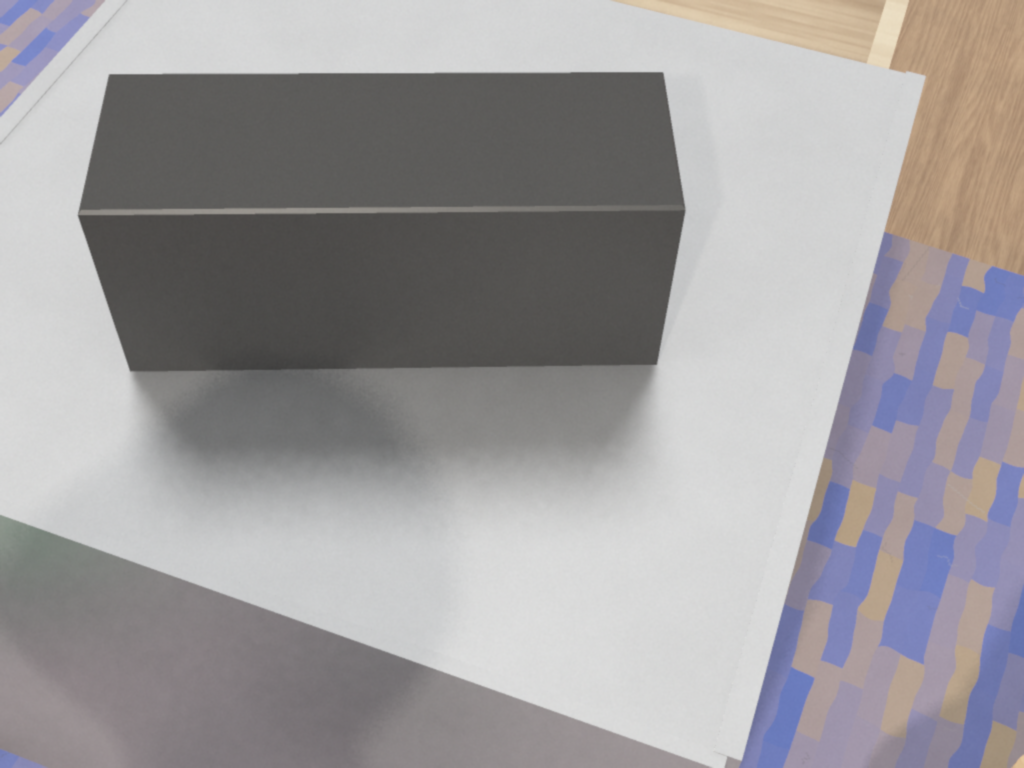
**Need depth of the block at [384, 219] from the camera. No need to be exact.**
31 cm.

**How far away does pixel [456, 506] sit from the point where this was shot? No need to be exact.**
33 cm.

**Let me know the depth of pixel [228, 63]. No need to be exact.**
43 cm.

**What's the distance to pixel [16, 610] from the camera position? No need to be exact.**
37 cm.

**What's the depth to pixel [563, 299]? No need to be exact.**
33 cm.

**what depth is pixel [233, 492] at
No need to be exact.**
33 cm.

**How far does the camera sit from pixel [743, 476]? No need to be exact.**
33 cm.

